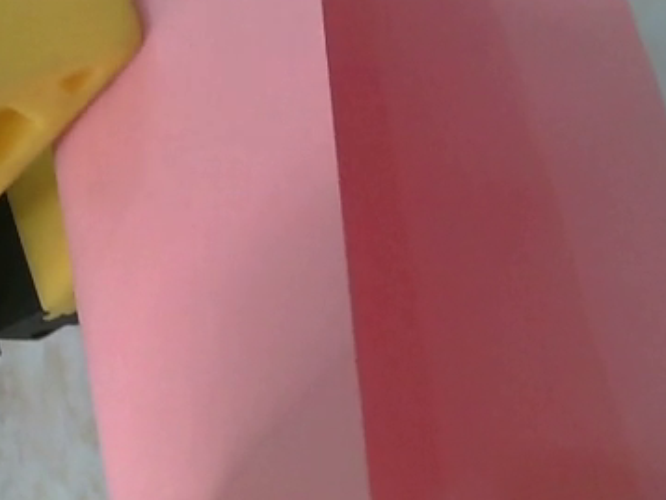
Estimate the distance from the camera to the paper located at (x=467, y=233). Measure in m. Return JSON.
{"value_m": 0.121}
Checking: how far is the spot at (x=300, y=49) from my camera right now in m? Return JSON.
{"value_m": 0.085}
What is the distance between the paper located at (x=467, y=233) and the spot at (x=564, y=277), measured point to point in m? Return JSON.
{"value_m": 0.018}
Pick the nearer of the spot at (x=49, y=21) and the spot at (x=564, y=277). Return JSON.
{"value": "spot at (x=49, y=21)"}
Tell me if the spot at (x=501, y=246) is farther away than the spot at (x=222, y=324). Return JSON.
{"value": true}
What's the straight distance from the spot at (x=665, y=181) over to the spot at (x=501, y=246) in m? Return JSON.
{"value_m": 0.025}
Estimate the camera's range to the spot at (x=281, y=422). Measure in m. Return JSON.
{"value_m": 0.086}
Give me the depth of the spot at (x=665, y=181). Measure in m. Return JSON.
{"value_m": 0.104}
